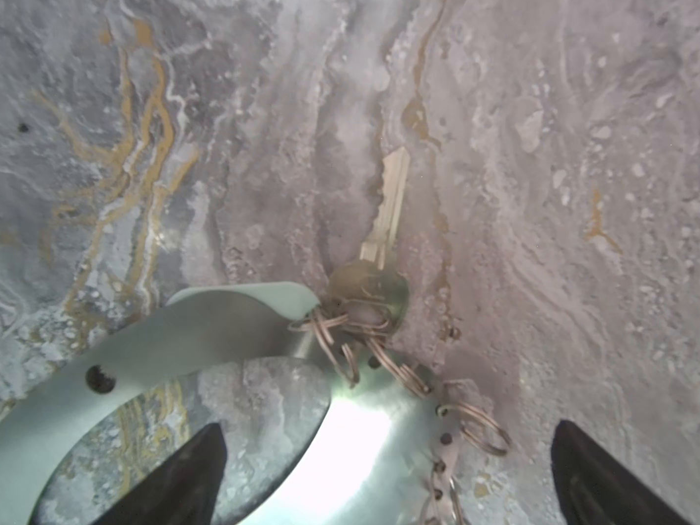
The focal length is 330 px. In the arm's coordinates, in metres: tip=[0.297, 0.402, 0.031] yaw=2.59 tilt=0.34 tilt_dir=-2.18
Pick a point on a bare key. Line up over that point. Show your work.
Bare key: pixel (366, 284)
Where the gripper would land: (382, 408)
Gap right in the image ~ -0.005 m
Gap up in the image ~ 0.039 m
Image right, in the arm's axes = (cos(yaw), sin(yaw)) = (cos(2.59), sin(2.59)) = (-0.852, 0.524)
Image up, in the arm's axes = (-sin(yaw), cos(yaw)) = (-0.524, -0.852)
Move = gap right * image right + gap up * image up = -0.005 * (-0.852, 0.524) + 0.039 * (-0.524, -0.852) = (-0.016, -0.036) m
New position = tip + move = (0.297, 0.402) + (-0.016, -0.036) = (0.281, 0.366) m
Length of the move = sqrt((-0.016)**2 + (-0.036)**2) = 0.039 m
Lined up to begin with (within 0.02 m)? 0.039 >= 0.02, so no
